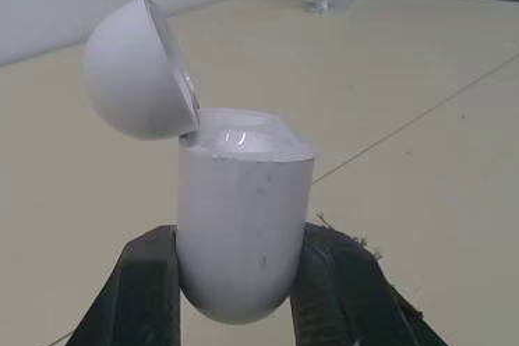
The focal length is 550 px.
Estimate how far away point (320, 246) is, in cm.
8.1
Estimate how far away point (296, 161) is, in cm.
8.0
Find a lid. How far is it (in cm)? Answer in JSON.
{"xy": [138, 81], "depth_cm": 7.6}
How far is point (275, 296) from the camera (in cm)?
8.4
